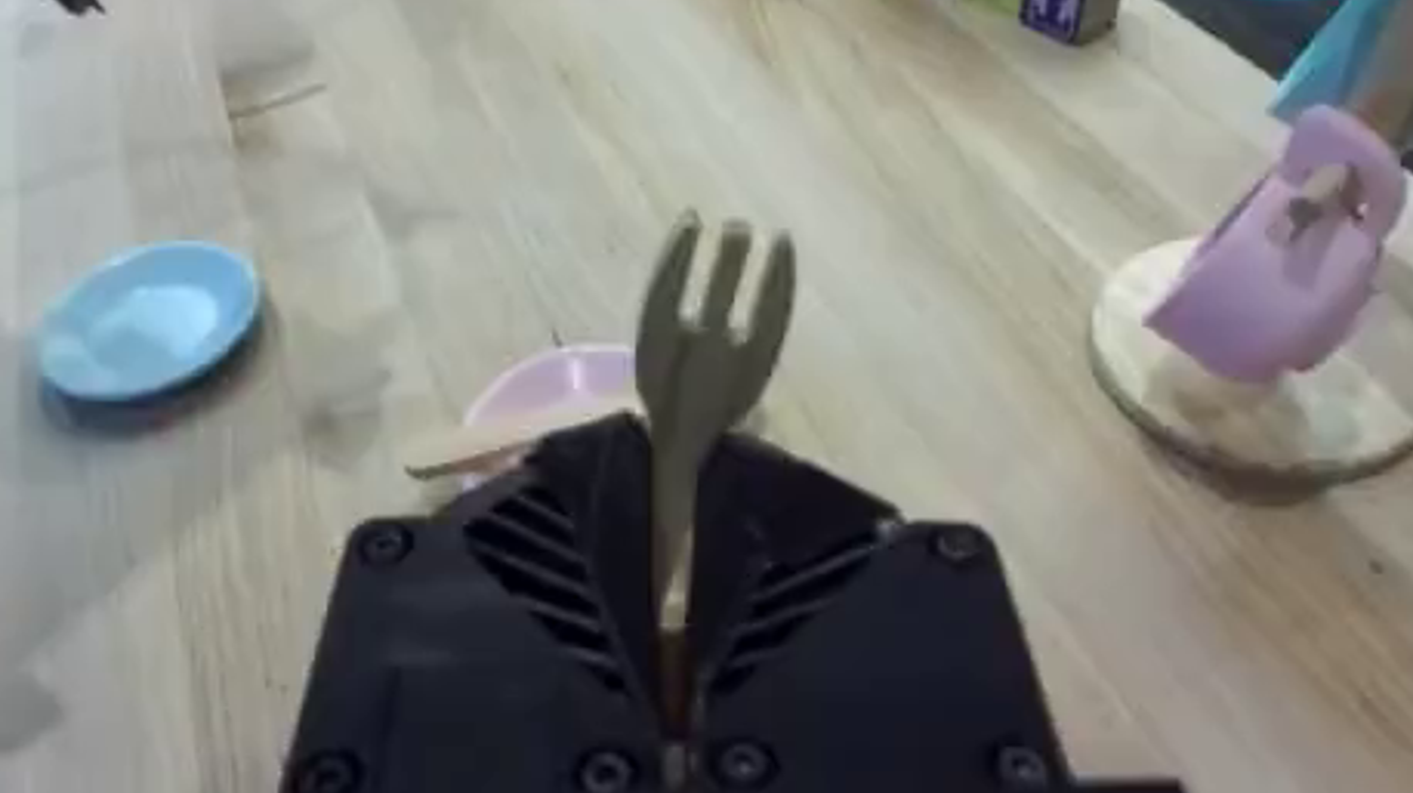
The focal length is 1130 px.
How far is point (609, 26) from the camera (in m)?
0.530
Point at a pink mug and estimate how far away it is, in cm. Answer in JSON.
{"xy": [1260, 307], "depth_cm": 27.9}
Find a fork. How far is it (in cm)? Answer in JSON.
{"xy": [704, 362], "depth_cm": 18.2}
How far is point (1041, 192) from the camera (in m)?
0.425
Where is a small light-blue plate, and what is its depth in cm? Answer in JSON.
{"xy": [149, 322], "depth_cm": 41.1}
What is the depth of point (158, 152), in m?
0.491
